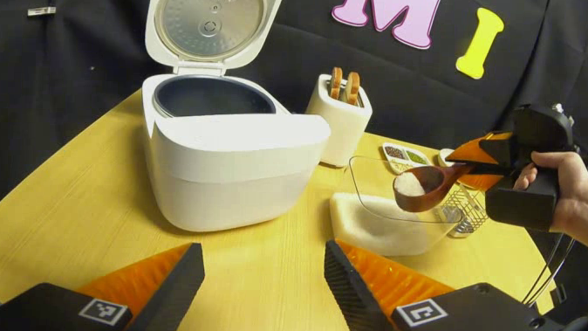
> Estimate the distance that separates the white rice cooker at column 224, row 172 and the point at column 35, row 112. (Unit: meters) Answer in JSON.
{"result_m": 0.796}
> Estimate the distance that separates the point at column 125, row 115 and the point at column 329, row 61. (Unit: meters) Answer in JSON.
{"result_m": 0.591}
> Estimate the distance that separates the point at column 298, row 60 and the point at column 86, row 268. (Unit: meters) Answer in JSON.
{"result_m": 0.760}
